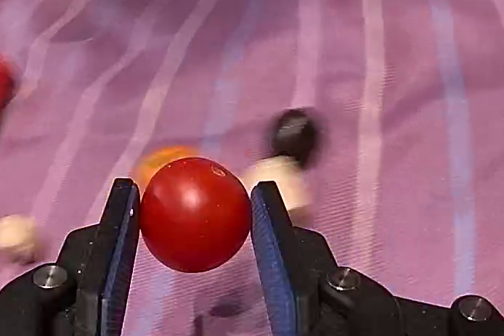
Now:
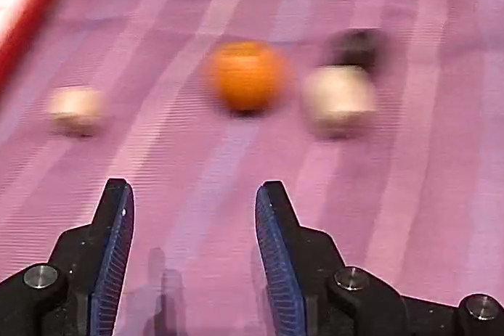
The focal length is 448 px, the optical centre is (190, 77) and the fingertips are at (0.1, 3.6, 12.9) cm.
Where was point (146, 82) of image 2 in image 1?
[84, 200]
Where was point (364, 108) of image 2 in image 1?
[302, 203]
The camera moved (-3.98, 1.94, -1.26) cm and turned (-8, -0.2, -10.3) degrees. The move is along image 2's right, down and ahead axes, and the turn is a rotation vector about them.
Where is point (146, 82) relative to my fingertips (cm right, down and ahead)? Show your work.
Same point in image 1: (84, 200)
Lens distortion: too large to triangulate
Depth by eye ≈ 24.4 cm
Right of the camera = (x - centre x) * depth / focal length = (146 - 190) * 24.4 / 448 = -2.4 cm
Down from the camera = (y - centre y) * depth / focal length = (82 - 77) * 24.4 / 448 = 0.3 cm
From the fingertips = (right, down, depth) - fingertips = (-2.4, 0.3, 24.4) - (0.1, 3.6, 12.9) = (-2.5, -3.3, 11.5) cm
Between the fingers? no
